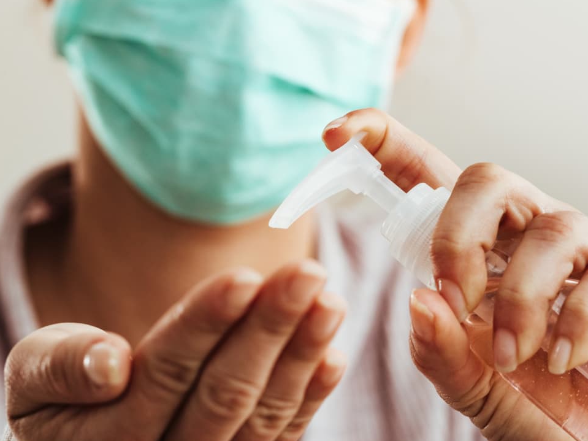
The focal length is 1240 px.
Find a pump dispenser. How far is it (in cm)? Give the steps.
Position in the image: (379, 189)
Opposite edges: (309, 174), (432, 233)
Apparent size = sqrt((432 - 309)^2 + (233 - 174)^2) = 136 px
Actual size ≈ 4.4 cm
Distance from the camera = focal length * actual size / apparent size = 1240 * 4.4 / 136 = 40.1 cm
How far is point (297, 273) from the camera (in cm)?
37.4
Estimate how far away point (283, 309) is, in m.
0.377
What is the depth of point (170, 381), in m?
0.391
